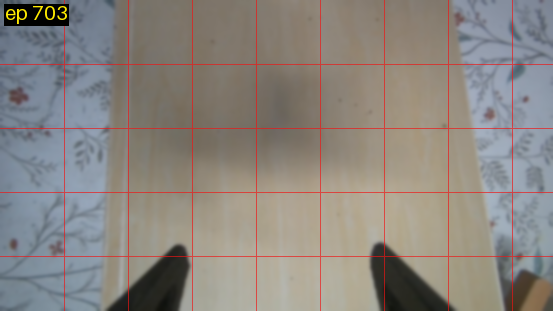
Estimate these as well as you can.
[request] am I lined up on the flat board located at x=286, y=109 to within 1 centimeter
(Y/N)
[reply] N
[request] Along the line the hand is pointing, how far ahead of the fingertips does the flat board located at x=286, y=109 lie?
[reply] About 9.7 centimeters
